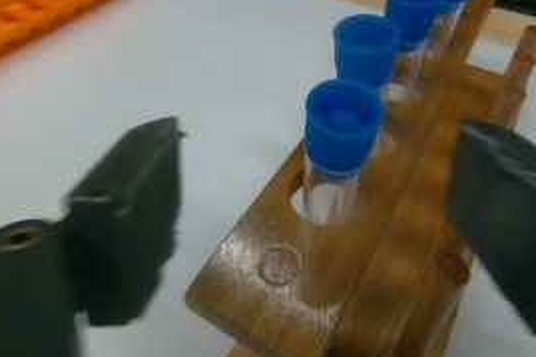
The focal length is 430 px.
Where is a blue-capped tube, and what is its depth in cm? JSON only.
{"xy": [345, 108], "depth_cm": 8.6}
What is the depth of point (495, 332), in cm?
17.7
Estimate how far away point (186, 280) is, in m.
0.20
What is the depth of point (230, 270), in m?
0.11
